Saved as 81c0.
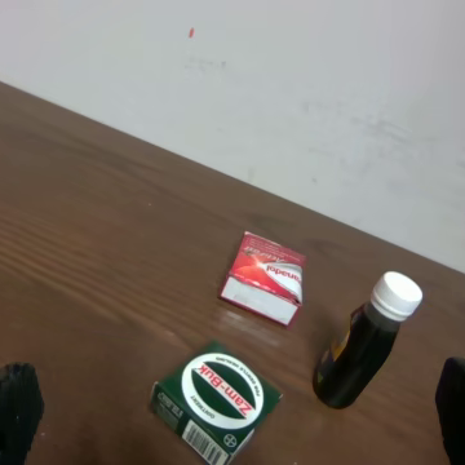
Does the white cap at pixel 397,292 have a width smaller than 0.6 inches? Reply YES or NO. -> NO
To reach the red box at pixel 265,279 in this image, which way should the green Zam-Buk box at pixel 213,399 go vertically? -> up
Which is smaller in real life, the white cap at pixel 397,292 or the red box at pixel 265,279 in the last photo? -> white cap
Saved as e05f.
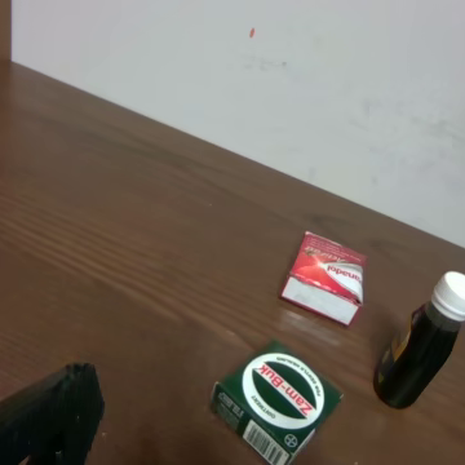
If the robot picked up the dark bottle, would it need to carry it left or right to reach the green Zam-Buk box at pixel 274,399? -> left
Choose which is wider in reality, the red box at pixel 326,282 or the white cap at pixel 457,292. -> red box
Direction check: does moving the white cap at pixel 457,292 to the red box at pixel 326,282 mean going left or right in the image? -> left
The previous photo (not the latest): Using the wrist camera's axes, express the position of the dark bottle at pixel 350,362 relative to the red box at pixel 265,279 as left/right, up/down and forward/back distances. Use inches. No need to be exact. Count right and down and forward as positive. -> [+2, +2, -3]
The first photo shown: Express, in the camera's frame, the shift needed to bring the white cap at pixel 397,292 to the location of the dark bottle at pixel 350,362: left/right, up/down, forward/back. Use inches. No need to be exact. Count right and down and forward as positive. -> [-1, +2, +1]
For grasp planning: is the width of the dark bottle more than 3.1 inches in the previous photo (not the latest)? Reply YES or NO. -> NO
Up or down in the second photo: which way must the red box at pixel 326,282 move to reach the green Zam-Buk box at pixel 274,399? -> down
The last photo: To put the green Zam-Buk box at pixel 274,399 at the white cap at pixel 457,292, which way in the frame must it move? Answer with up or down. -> up
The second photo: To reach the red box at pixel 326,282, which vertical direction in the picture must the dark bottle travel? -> up
